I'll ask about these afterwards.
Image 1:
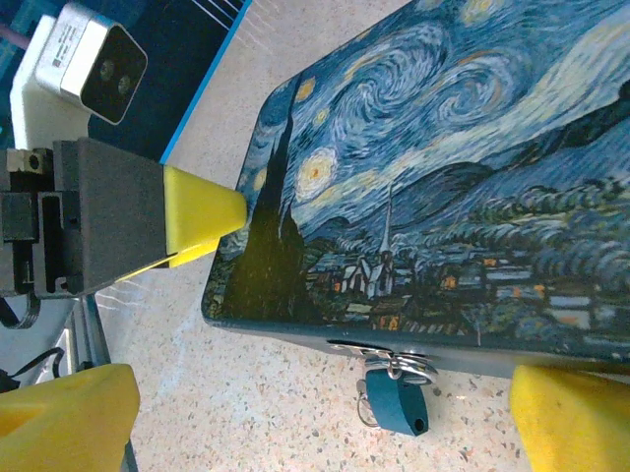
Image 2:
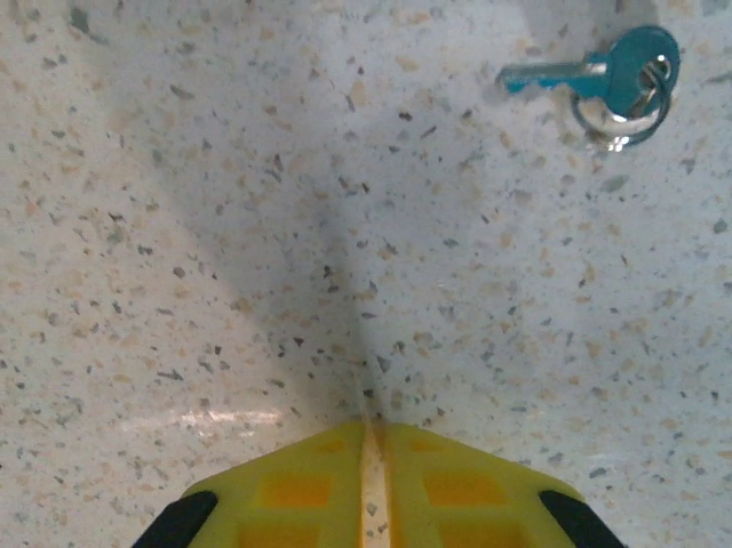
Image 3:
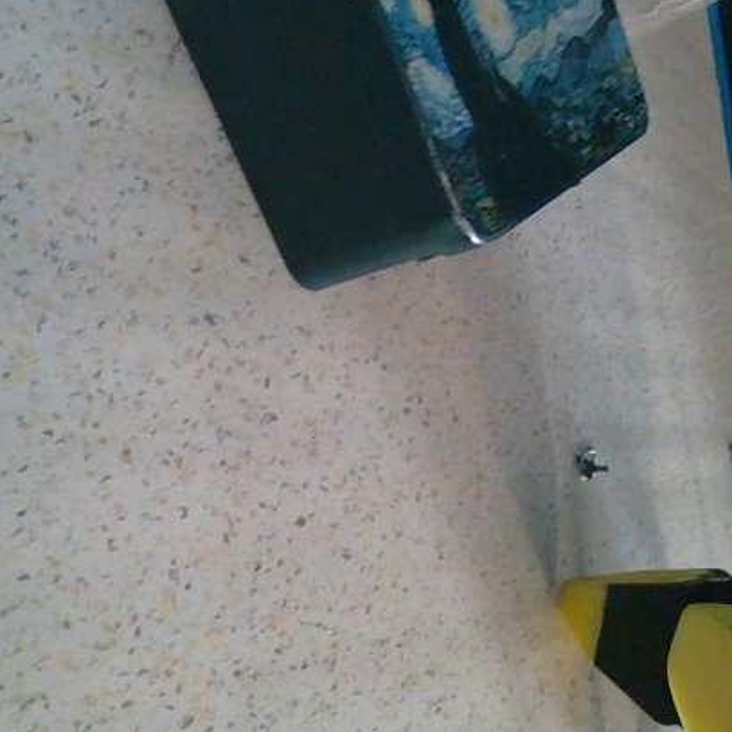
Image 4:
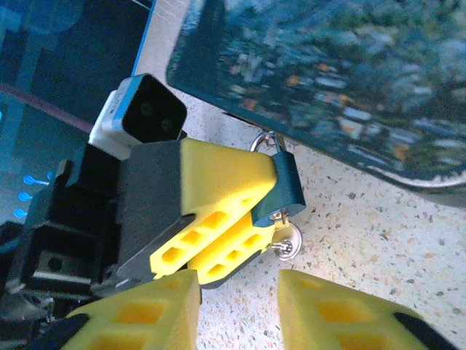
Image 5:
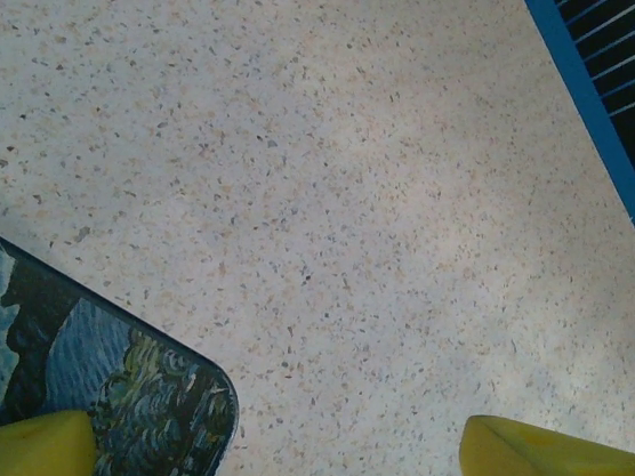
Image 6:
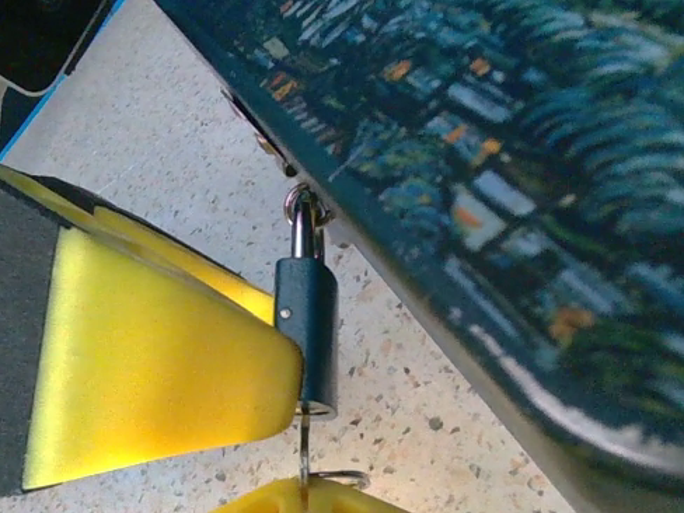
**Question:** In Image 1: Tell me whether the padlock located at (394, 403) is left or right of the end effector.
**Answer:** Confirmed: right.

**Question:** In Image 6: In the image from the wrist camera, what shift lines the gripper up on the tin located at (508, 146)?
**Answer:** About 1.6 cm to the right and 6.4 cm up.

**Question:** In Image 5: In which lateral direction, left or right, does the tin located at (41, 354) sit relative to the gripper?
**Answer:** Pretty sure it's left.

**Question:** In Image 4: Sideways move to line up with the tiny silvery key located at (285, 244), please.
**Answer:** About 2.8 cm to the right, I think.

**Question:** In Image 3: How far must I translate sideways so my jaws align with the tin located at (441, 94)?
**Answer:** Something like 3.2 cm to the right.

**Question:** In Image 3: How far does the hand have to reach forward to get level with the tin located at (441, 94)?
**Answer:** I'd say 14.5 cm.

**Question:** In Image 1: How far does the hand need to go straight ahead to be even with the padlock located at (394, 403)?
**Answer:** Estimated 2.9 cm.

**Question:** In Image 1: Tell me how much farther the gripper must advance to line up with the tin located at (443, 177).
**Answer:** Approx. 3.1 cm.

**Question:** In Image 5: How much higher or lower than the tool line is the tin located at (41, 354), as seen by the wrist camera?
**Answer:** Moving 1.5 cm up aligns it.

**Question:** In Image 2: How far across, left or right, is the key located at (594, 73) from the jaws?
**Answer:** Estimate: 3.7 cm to the right.

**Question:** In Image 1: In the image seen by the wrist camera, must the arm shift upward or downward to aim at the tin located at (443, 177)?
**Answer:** Up.

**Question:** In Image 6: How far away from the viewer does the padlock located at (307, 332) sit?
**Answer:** Maybe 9.1 cm.

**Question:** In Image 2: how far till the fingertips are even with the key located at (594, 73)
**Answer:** That'd be 1.4 cm.

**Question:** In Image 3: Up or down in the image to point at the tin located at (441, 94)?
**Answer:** Up, in its own frame.

